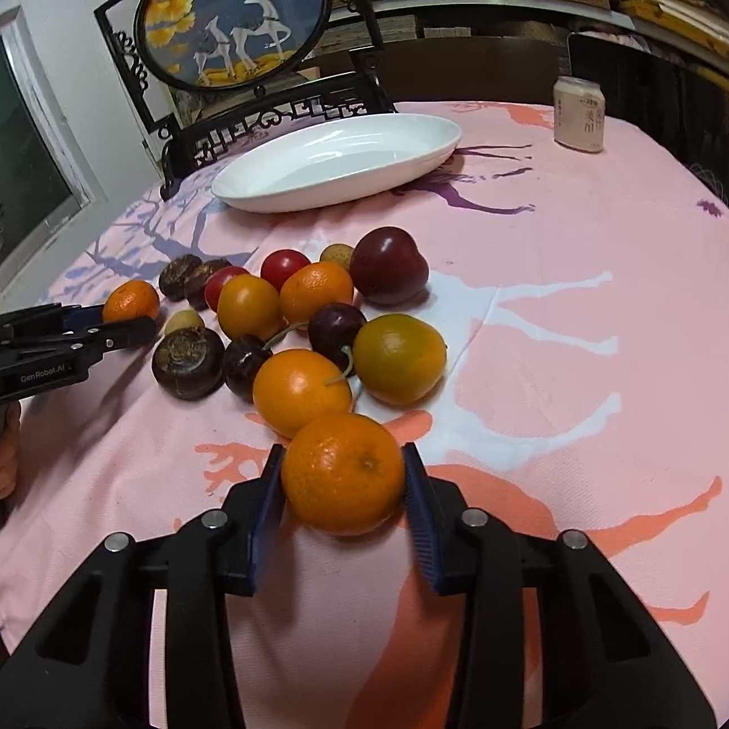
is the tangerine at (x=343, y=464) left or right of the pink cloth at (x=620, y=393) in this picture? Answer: left
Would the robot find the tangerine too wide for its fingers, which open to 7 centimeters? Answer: no
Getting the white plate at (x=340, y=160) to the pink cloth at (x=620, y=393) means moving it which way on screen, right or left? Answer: right
